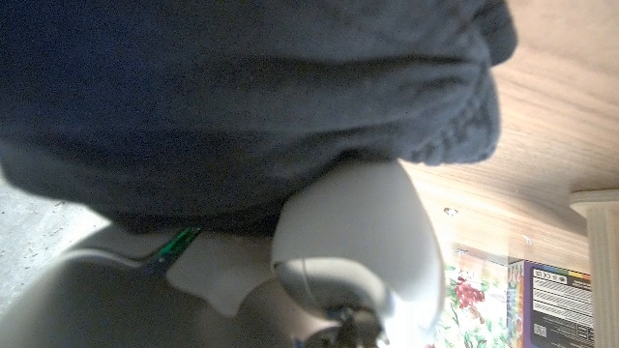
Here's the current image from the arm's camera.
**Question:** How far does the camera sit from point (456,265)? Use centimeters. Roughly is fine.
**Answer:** 63 centimeters.

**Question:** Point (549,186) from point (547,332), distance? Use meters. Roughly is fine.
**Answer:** 0.30 meters.

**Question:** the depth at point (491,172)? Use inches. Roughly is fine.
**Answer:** 7 inches.

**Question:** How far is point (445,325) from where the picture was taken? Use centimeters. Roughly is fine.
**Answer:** 63 centimeters.

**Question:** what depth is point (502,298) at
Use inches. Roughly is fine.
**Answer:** 25 inches.

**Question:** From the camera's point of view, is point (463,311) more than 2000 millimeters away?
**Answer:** No.

